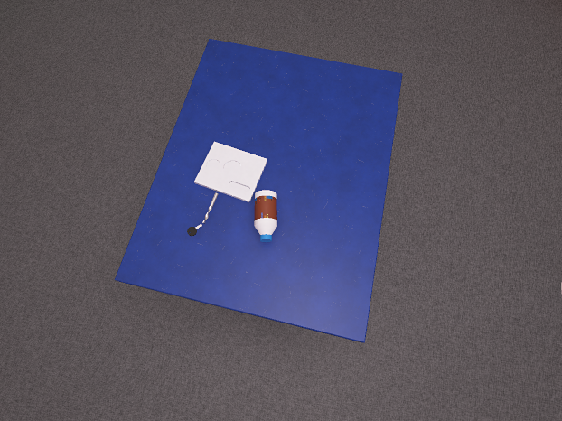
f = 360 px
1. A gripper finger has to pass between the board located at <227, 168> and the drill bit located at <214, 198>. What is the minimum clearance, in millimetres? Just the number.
8
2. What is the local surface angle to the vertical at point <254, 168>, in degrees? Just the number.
90
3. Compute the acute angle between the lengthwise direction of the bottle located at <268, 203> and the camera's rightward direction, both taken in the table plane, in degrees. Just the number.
89
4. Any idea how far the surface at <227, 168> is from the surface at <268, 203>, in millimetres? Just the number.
180
